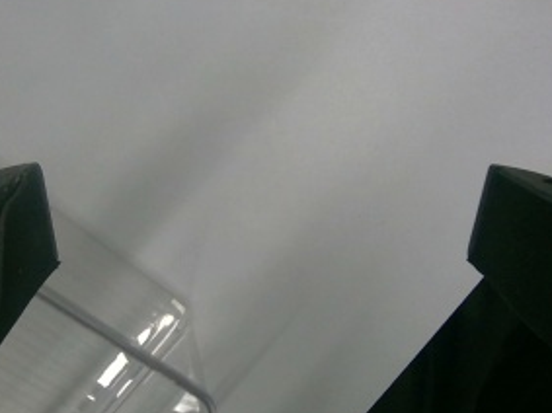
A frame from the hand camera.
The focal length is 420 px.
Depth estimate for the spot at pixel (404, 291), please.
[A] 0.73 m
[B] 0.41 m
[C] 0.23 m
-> C
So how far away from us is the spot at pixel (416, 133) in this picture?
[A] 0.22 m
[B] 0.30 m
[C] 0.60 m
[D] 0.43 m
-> A
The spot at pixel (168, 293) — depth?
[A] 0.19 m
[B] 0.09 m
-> A
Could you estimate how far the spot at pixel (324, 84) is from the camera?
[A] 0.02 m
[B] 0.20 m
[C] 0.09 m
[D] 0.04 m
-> B
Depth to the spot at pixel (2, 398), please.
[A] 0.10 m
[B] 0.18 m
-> B
